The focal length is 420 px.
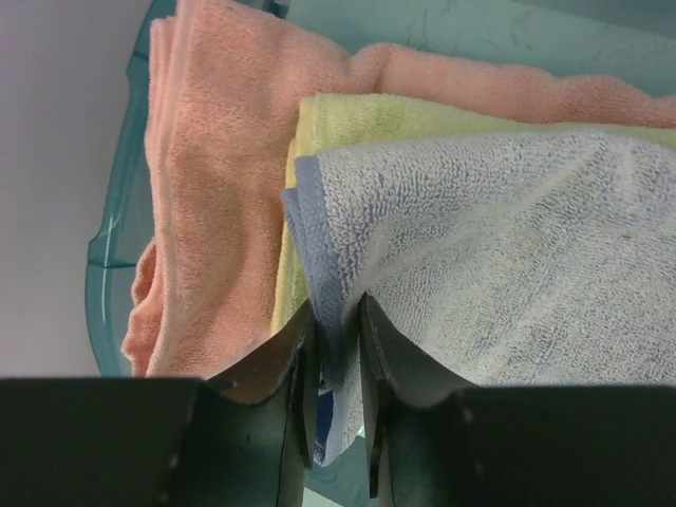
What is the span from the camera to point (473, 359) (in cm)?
16.5

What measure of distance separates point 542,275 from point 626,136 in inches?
2.22

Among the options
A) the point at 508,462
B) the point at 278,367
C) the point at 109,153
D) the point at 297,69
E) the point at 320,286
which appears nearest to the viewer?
the point at 508,462

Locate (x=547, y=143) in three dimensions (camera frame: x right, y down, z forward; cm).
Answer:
(6.9, -3.8, 13.9)

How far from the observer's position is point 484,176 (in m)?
0.134

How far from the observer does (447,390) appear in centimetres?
7.0

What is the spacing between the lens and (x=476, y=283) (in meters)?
0.158

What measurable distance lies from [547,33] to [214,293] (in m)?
0.211

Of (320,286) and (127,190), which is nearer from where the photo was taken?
(320,286)

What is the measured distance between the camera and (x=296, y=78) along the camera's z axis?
177 millimetres

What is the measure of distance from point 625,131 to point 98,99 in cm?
25.4

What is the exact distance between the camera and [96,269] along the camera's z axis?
0.199 m

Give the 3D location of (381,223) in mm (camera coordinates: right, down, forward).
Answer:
(12, -10, 127)

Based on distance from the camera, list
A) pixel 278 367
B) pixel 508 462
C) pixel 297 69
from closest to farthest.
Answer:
1. pixel 508 462
2. pixel 278 367
3. pixel 297 69

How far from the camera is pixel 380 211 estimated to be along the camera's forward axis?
0.125 meters

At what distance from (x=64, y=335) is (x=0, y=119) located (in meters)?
0.143

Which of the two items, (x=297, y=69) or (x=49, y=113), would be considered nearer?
(x=297, y=69)

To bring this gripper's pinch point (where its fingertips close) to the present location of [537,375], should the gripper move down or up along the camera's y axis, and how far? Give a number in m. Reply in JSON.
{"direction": "down", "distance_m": 0.029}

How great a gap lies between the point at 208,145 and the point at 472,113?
0.362ft

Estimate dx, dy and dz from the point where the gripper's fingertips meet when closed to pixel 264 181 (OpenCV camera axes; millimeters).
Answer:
(-33, -50, 29)

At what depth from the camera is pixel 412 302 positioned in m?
0.152

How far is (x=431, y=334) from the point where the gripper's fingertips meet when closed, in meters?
0.039

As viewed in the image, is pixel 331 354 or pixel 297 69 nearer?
pixel 331 354

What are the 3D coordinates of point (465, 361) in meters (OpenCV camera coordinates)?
(0.048, 0.043, 0.165)

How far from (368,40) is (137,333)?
0.200 meters

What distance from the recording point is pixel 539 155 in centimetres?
13.7

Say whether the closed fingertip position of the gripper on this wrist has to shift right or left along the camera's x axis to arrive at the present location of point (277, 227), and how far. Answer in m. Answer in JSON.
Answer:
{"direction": "left", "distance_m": 0.029}
